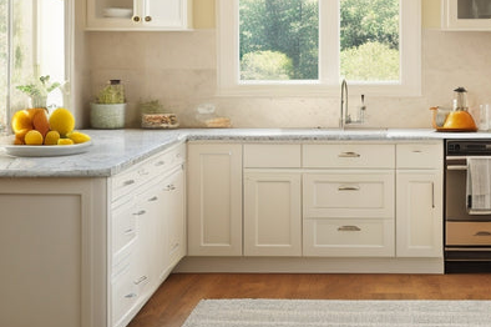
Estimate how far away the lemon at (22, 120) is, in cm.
413.7
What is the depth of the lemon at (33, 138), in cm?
406.2
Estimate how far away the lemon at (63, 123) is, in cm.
419.9
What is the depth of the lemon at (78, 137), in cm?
422.1
